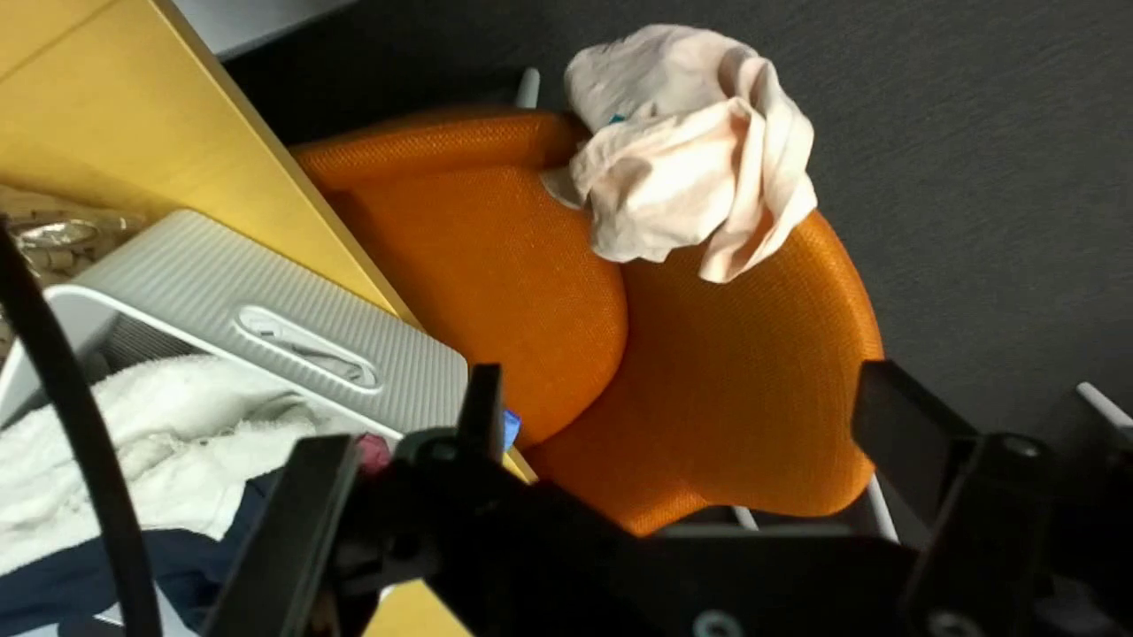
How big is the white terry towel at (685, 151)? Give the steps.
Physical size ≈ 15.7 cm
Endpoints: (594, 134), (807, 174)
Size in pixels = √((807 − 594)² + (174 − 134)²) = 217 px
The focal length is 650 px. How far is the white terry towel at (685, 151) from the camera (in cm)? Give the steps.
Depth = focal length × physical size / size in pixels = 650 × 15.7 / 217 = 47.0 cm
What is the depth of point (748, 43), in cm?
125.7
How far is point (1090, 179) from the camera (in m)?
1.450
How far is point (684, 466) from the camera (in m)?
0.866
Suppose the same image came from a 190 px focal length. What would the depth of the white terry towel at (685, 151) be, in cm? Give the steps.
Depth = focal length × physical size / size in pixels = 190 × 15.7 / 217 = 13.7 cm
